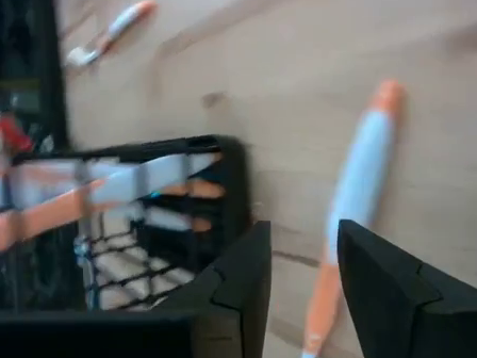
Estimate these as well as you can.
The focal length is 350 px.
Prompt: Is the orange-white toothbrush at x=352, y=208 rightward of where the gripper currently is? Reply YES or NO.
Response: YES.

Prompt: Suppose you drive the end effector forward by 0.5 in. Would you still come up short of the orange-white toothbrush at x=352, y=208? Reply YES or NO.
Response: YES.

